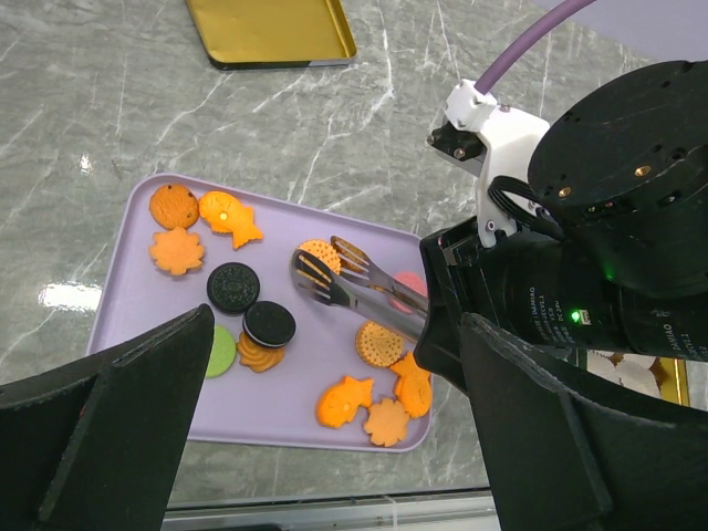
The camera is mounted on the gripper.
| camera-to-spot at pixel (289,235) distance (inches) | 16.7 |
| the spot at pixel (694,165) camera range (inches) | 4.3 |
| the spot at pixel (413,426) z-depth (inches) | 16.5 |
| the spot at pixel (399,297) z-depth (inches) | 13.5 |
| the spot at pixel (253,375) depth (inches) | 14.9 |
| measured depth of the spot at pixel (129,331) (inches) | 13.8 |
